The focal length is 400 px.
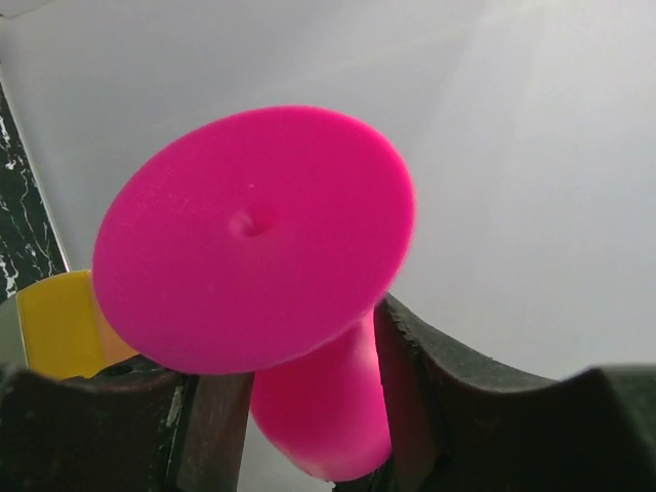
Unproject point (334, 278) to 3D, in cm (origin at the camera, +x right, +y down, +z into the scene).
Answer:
(0.3, 0.6, 7.7)

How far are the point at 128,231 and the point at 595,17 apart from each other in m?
0.71

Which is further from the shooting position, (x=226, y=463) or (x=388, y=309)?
(x=388, y=309)

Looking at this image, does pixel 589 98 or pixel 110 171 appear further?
pixel 110 171

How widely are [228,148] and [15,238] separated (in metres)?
0.60

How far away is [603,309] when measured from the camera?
57.8 centimetres

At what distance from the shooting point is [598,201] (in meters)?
0.57

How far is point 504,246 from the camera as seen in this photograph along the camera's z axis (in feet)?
1.94

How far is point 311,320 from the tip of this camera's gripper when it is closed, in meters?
0.07

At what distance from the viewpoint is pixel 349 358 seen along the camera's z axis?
0.15m

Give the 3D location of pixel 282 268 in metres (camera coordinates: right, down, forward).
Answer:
(-0.008, 0.004, 0.080)

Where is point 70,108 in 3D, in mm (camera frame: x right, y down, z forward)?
(-410, -230, 650)

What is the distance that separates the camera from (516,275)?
59.1 cm

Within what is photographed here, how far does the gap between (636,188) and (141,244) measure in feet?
2.25

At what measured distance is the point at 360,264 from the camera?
0.255 ft

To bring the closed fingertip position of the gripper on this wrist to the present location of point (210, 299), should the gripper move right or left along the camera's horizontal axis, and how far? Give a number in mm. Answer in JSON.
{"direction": "left", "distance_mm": 20}

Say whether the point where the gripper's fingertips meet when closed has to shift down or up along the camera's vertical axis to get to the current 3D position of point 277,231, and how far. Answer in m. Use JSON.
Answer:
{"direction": "up", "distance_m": 0.023}

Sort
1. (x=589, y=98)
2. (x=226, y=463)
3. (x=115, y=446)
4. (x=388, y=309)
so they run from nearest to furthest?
(x=115, y=446)
(x=226, y=463)
(x=388, y=309)
(x=589, y=98)

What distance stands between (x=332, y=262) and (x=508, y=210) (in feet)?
1.90

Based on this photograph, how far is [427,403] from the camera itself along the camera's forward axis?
0.247 ft

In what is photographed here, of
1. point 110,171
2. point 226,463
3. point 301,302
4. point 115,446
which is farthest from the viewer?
point 110,171

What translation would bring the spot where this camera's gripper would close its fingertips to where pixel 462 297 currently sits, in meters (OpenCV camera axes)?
(0.216, 0.055, 0.455)

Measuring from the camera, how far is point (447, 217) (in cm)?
59.7

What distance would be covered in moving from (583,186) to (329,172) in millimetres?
617

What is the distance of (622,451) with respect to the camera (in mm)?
32

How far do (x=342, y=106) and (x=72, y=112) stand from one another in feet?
1.45

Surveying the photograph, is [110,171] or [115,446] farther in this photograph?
[110,171]
